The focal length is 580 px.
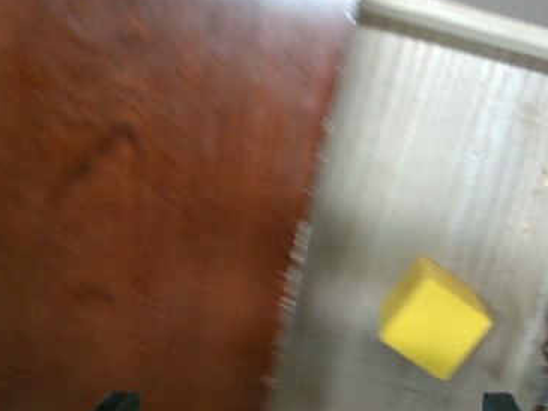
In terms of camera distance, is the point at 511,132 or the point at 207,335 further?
the point at 511,132

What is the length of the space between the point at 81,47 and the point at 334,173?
6.49 inches

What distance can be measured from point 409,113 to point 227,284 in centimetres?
15.7

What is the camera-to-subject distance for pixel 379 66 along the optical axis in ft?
1.17

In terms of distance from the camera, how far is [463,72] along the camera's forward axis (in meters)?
0.35

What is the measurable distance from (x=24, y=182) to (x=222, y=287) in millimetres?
116

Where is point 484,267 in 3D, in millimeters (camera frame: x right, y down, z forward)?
(141, 42, 377)

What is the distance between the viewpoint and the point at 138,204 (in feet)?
1.01

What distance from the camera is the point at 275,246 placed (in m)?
0.30

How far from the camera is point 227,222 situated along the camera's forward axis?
302 mm

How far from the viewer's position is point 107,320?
0.33 metres

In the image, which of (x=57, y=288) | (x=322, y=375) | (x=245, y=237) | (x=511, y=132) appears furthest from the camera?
(x=322, y=375)

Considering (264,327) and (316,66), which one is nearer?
(316,66)

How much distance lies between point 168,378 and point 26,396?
8.3cm

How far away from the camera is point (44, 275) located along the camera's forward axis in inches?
12.88

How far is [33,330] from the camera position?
13.19 inches

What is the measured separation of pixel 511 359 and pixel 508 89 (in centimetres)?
17.5

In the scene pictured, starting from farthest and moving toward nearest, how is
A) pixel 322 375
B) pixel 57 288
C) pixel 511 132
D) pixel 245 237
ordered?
1. pixel 322 375
2. pixel 511 132
3. pixel 57 288
4. pixel 245 237

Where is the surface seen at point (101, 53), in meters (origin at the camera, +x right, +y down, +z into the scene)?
(-0.084, -0.075, 0.297)

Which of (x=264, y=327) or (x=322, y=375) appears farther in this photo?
(x=322, y=375)

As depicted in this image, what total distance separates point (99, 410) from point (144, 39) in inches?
7.80

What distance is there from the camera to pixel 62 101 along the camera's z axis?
0.31 meters

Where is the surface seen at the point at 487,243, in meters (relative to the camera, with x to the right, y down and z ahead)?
(0.142, 0.026, 0.373)
